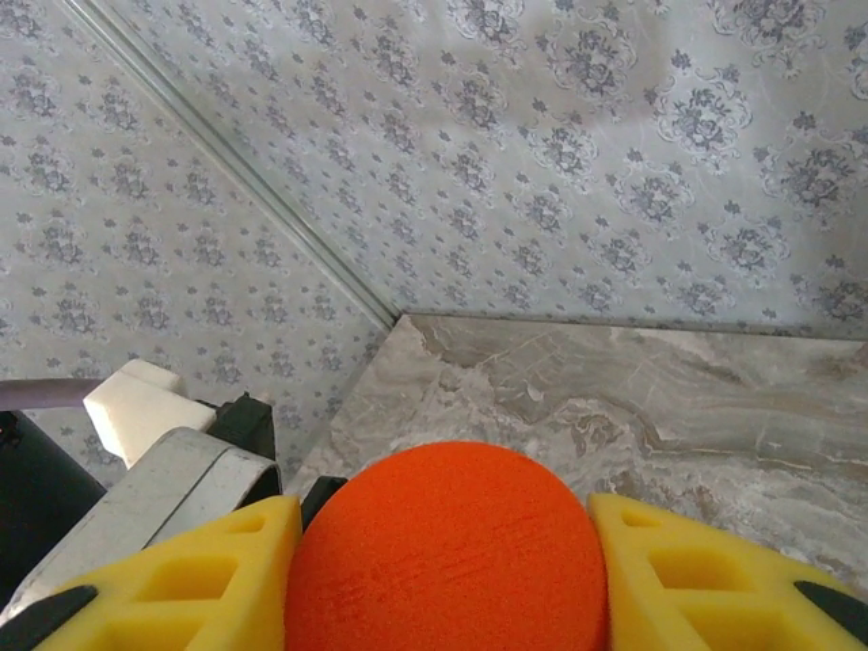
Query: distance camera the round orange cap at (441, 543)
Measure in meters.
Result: 0.082
